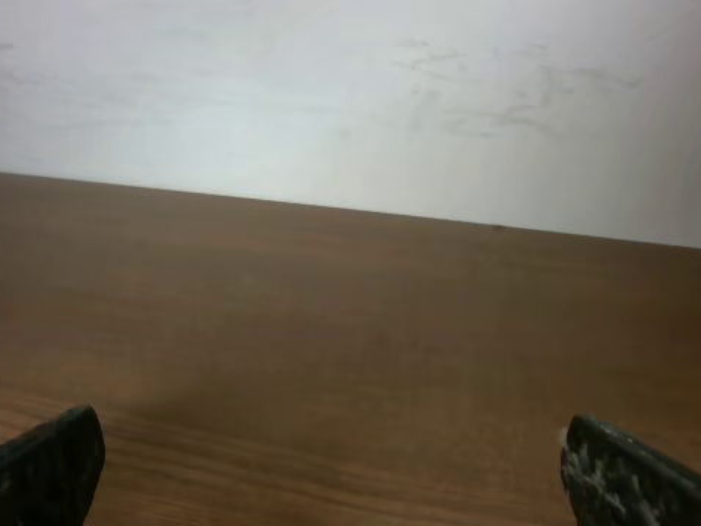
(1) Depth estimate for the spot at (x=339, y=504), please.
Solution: Approximately 26.7 centimetres.
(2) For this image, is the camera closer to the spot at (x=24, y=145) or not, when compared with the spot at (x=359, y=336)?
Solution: No.
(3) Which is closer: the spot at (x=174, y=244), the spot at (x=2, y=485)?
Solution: The spot at (x=2, y=485).
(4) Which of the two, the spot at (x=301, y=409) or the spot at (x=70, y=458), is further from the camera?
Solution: The spot at (x=301, y=409).
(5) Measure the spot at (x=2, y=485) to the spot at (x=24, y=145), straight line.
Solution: Approximately 73.7 centimetres.
